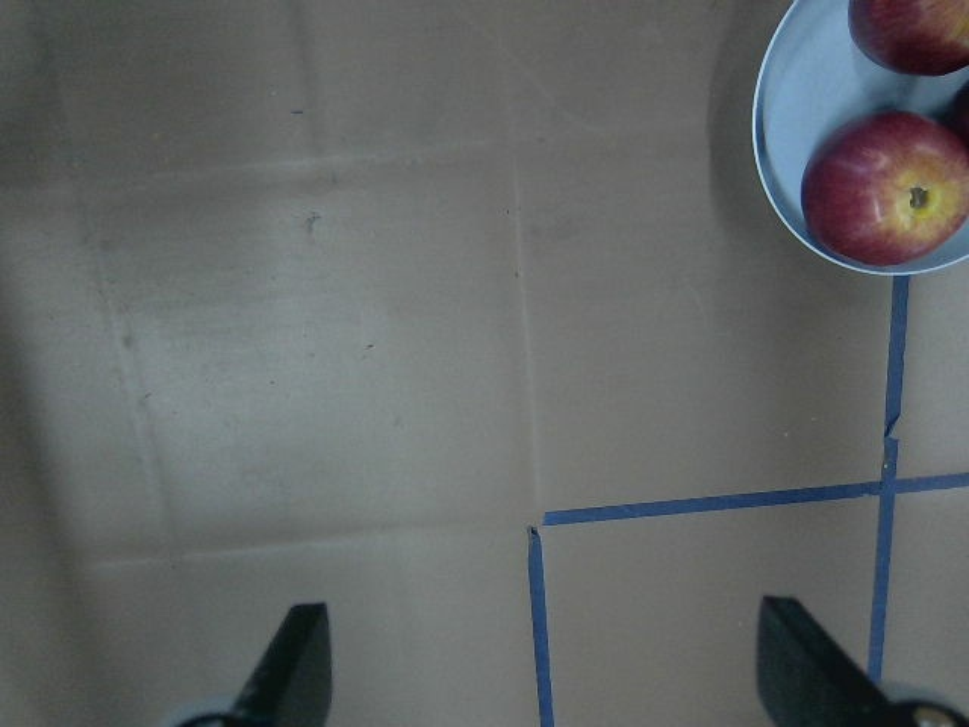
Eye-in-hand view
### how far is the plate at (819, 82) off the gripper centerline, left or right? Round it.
My estimate is 17 cm to the right.

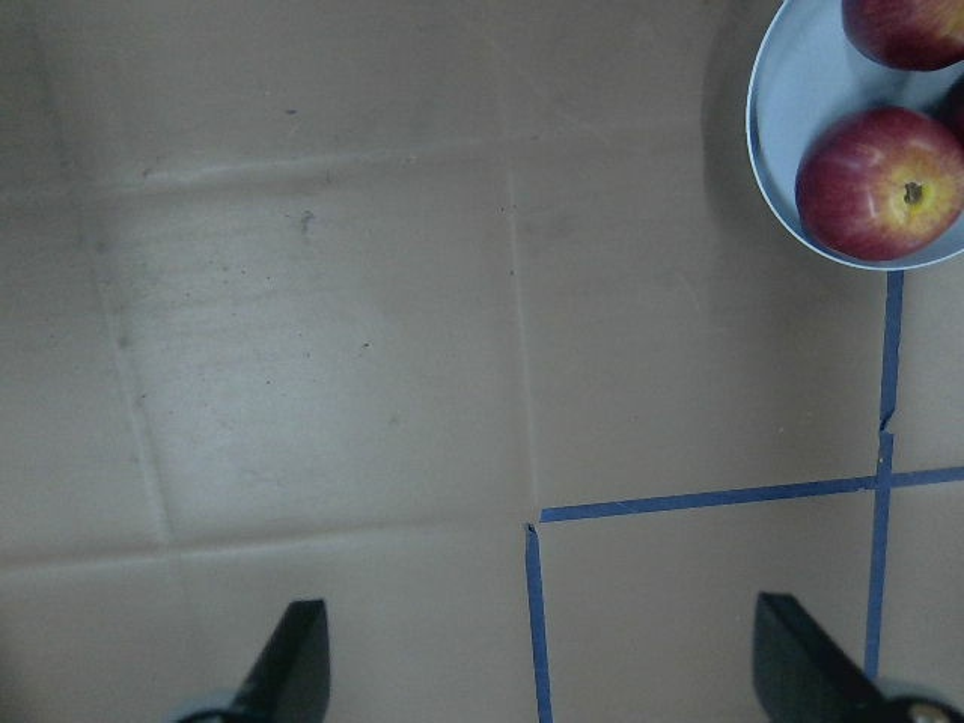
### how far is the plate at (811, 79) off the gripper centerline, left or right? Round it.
My estimate is 17 cm to the right.

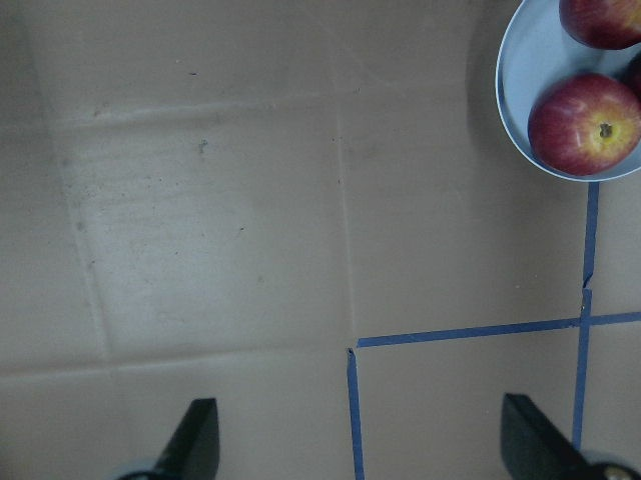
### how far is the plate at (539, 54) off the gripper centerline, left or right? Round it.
My estimate is 17 cm to the right.

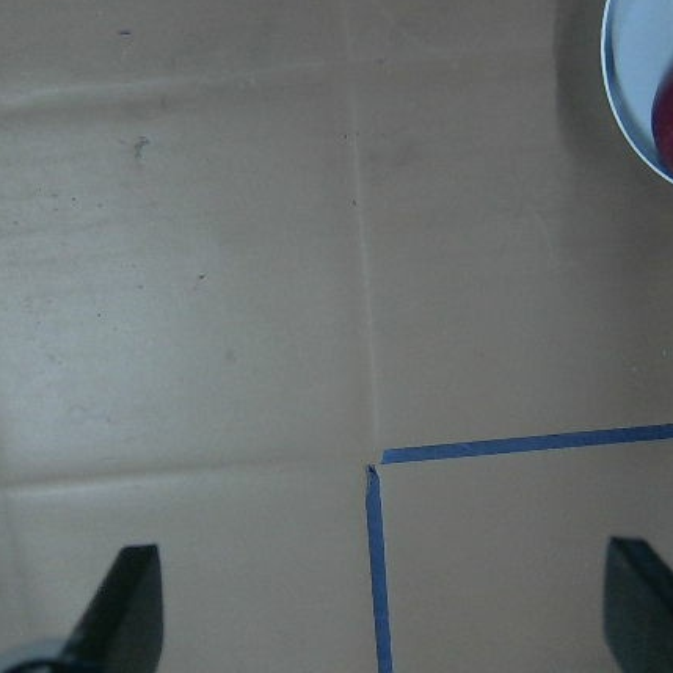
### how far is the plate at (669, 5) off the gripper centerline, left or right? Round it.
My estimate is 17 cm to the right.

